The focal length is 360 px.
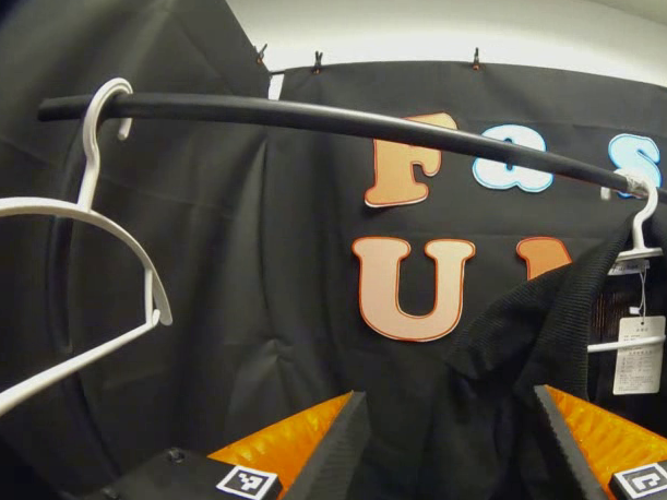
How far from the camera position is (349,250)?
1.006 meters

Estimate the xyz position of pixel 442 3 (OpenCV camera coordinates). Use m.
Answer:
(0.418, -1.398, 1.280)

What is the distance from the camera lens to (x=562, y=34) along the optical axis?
3.780ft

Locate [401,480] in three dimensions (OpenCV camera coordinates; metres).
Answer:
(0.144, 0.886, 0.931)

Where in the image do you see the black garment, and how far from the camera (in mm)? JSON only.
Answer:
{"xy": [516, 427], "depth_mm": 265}

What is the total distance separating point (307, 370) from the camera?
102.7 centimetres

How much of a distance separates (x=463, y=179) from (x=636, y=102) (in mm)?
790

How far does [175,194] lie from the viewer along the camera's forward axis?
2.480ft

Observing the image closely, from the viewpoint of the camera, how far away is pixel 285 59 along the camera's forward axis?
53.06 inches

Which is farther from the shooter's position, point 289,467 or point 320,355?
point 320,355

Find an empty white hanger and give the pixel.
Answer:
[69,230]

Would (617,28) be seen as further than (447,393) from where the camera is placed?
Yes

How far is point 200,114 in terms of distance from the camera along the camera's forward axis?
183mm

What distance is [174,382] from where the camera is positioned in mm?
684

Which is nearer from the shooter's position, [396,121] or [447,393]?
[396,121]

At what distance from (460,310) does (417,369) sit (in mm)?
231

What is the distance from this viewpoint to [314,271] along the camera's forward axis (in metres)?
1.066

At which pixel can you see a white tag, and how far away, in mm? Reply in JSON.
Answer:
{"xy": [639, 354], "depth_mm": 215}

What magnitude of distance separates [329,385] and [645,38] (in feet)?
8.542

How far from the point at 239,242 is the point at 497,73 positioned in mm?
1066

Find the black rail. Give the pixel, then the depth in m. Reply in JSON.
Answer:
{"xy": [364, 123], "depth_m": 0.194}
